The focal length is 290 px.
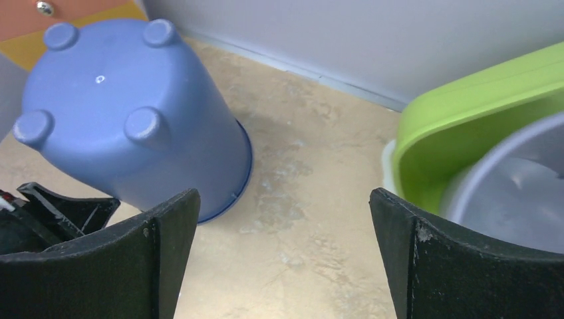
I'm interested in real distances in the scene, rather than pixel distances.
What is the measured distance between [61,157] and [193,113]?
0.135 m

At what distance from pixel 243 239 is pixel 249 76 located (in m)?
0.337

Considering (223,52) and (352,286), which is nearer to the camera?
(352,286)

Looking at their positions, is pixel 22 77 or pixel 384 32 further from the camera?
pixel 22 77

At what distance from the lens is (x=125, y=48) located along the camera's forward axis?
0.311 m

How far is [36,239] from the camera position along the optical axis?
310mm

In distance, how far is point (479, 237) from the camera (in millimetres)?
84

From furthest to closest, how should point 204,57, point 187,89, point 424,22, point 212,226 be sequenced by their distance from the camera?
point 204,57 → point 212,226 → point 424,22 → point 187,89

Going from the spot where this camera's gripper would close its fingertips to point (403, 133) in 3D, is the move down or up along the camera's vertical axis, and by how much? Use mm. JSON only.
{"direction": "up", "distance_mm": 50}

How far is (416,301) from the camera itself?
9.8cm

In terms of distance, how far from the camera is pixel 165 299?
0.359ft

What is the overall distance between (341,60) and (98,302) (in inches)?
21.82

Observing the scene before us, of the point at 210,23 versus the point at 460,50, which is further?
the point at 210,23

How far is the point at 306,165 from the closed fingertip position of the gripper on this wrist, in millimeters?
394

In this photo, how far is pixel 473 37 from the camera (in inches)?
15.65

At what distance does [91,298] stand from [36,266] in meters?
0.020

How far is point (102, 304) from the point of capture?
7.2 cm

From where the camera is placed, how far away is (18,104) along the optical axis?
0.606m

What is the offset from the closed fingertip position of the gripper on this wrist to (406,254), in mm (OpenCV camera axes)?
(46, 18, -43)

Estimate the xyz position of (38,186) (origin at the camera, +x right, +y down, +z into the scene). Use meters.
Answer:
(-0.274, 0.025, 0.312)

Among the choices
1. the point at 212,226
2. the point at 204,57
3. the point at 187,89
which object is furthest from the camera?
the point at 204,57

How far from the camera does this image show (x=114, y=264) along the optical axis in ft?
0.251

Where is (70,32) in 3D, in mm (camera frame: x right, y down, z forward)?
(-241, -146, 314)

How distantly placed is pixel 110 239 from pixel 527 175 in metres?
0.562

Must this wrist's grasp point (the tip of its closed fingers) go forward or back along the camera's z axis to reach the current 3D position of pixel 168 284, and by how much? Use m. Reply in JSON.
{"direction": "back", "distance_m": 0.039}

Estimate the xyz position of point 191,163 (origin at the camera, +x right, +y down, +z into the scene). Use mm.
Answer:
(-118, 0, 355)

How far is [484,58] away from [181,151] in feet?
1.458
